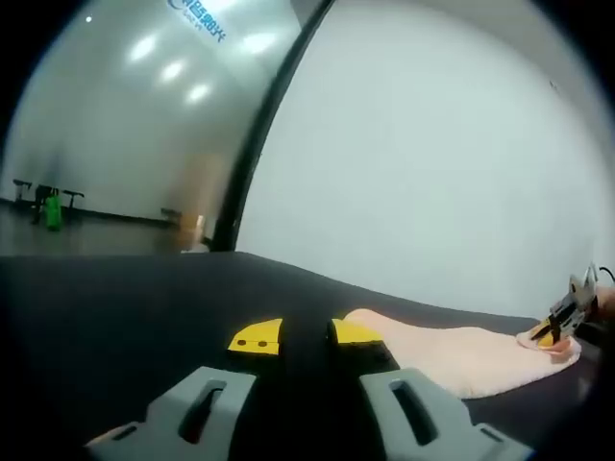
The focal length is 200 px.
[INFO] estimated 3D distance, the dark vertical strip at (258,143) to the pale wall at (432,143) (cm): 57.5
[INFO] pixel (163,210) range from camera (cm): 40.1
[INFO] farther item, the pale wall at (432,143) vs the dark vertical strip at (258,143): dark vertical strip
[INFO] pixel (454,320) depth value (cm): 36.0
